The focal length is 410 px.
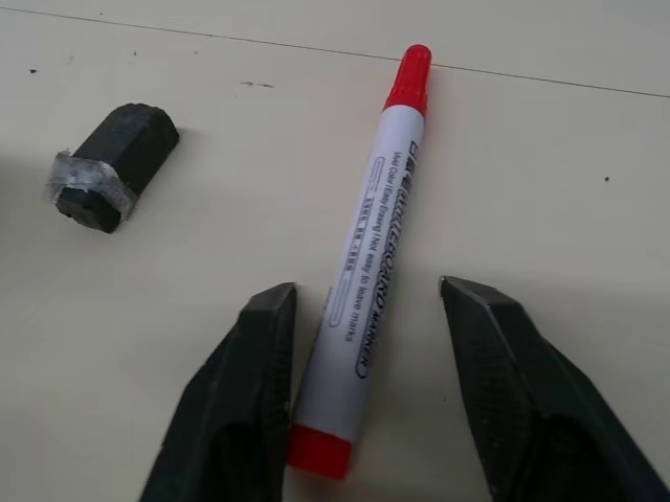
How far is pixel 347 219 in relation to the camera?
116 millimetres

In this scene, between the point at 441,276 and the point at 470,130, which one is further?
the point at 470,130

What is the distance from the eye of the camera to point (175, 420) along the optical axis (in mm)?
63

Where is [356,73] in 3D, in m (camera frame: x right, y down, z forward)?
(0.009, -0.064, 0.147)

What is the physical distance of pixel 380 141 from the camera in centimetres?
11.8

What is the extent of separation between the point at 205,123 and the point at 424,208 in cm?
7.7

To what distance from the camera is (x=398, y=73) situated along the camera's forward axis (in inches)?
5.40

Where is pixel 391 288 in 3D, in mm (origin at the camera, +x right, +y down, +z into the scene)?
(16, 9, 106)

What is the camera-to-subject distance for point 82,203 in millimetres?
106

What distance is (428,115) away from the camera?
13.6 centimetres

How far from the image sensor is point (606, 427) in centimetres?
6.1

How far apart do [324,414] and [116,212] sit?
0.079m

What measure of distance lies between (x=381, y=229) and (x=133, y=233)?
2.75 inches

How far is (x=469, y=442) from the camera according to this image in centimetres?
8.6

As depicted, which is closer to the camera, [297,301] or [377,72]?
[297,301]

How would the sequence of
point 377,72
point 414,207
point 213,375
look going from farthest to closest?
point 377,72, point 414,207, point 213,375

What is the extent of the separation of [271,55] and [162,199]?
7.1 centimetres

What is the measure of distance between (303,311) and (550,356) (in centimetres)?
5.6

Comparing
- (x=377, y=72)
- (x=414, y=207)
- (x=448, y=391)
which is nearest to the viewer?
(x=448, y=391)

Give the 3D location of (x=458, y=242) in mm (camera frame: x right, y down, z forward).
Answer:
(35, -2, 112)

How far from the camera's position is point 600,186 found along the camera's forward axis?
4.89 inches

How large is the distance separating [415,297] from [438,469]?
0.039m
